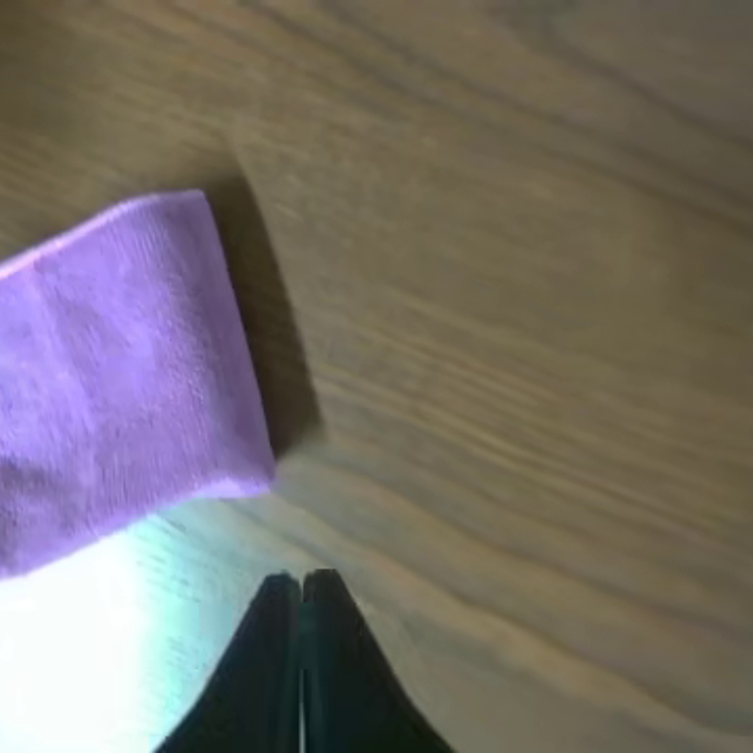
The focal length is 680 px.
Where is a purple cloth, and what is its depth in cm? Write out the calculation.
Pixel: (59, 411)
Endpoints: (3, 261), (98, 536)
Size in the image = √((98 - 3)² + (536 - 261)²) = 291 px
Actual size ≈ 10.9 cm
Distance from the camera = focal length × actual size / size in the image = 680 × 10.9 / 291 = 25.5 cm
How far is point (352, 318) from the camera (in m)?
0.274
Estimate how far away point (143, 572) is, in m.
0.291
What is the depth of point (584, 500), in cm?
26.7
